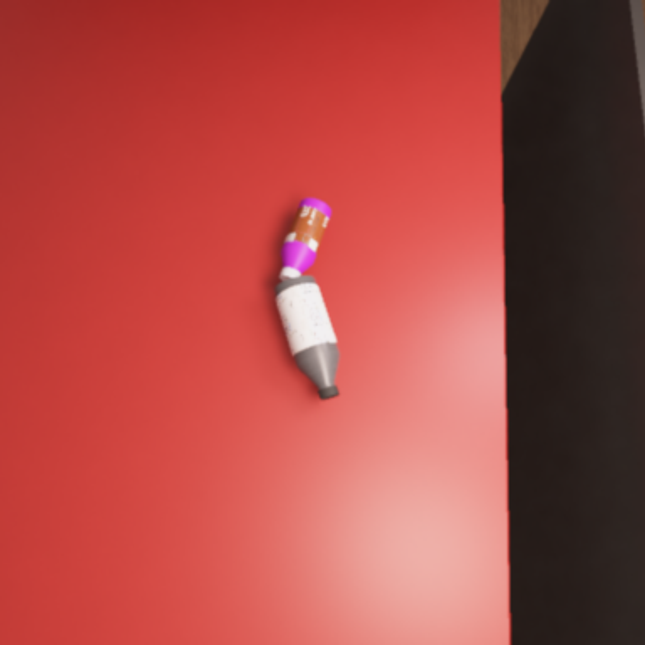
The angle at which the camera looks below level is 71 deg.
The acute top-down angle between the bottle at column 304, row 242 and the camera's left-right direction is 72 deg.
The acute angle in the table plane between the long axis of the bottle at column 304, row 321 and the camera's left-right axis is 73 deg.
